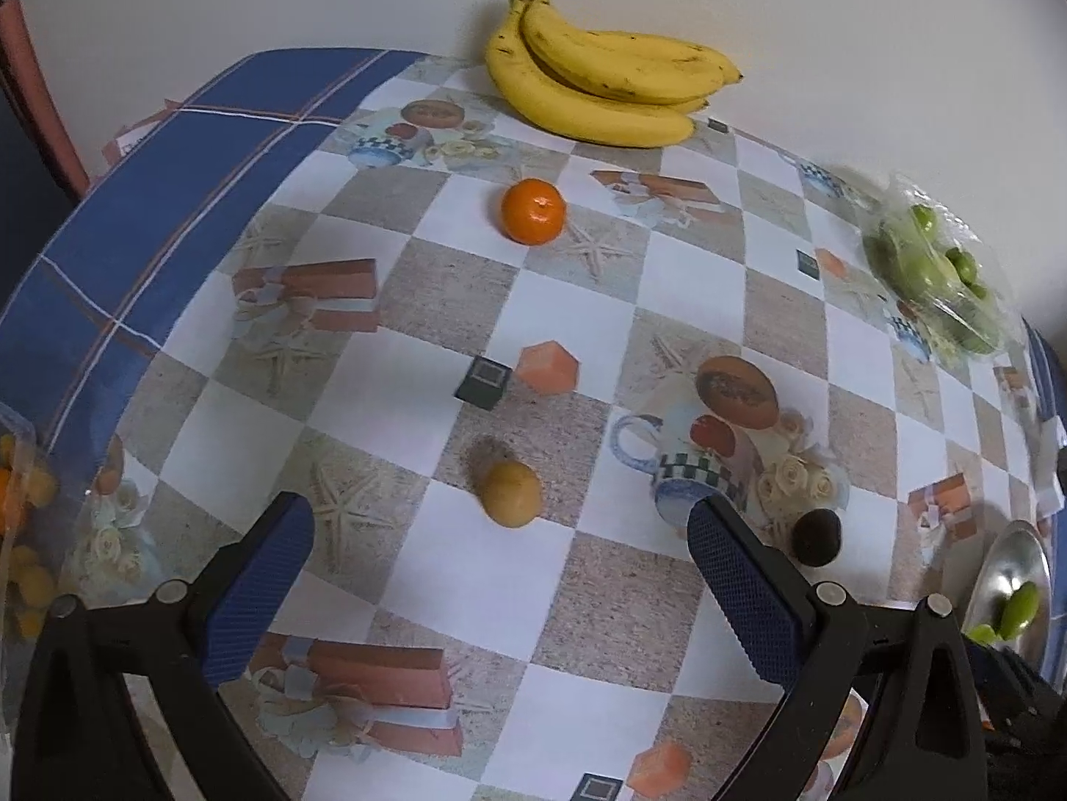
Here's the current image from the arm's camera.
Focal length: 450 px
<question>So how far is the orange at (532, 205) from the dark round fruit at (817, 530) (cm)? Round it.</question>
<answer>22</answer>
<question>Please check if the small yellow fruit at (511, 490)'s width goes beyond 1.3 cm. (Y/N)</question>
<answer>Y</answer>
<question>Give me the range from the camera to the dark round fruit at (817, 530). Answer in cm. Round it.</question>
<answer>16</answer>
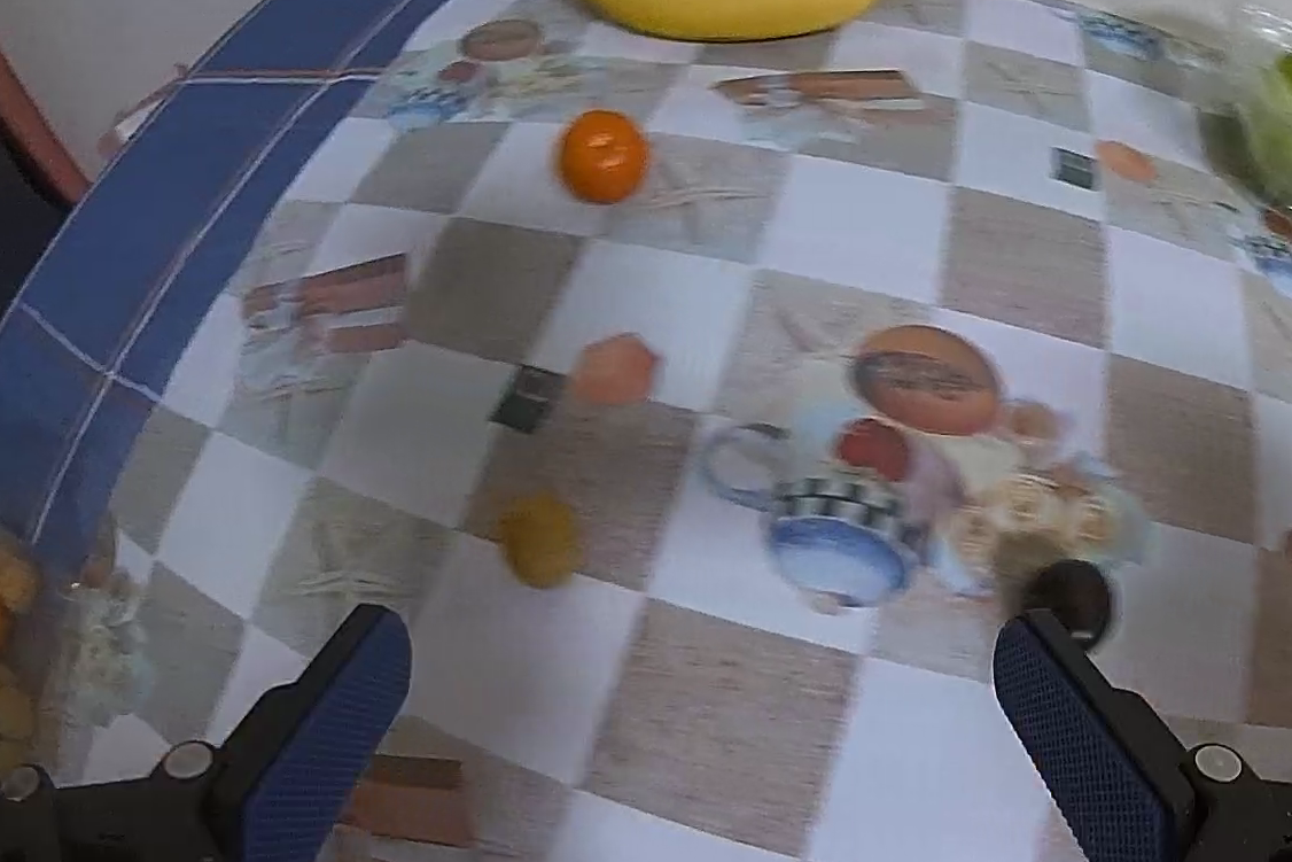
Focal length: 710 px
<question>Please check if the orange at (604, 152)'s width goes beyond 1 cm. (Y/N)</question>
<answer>Y</answer>
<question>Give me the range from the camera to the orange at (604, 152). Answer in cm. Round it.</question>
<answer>25</answer>
